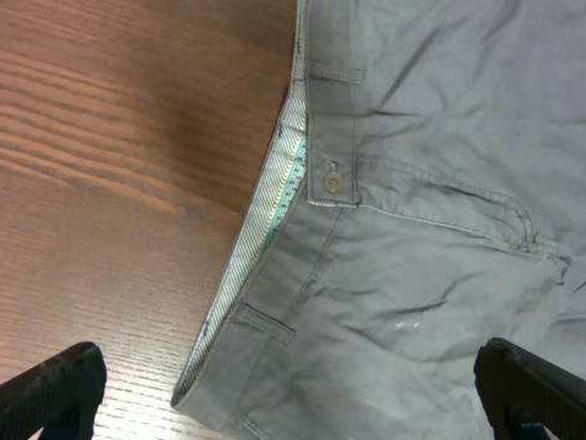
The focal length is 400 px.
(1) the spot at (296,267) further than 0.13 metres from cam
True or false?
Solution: true
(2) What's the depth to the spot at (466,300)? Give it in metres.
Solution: 0.322 metres
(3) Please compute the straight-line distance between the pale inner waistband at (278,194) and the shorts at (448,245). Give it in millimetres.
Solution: 143 millimetres
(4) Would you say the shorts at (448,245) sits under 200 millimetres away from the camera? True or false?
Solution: false
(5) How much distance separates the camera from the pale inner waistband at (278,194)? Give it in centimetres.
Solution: 30.1 centimetres
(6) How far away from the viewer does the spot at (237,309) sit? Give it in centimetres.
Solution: 29.0 centimetres
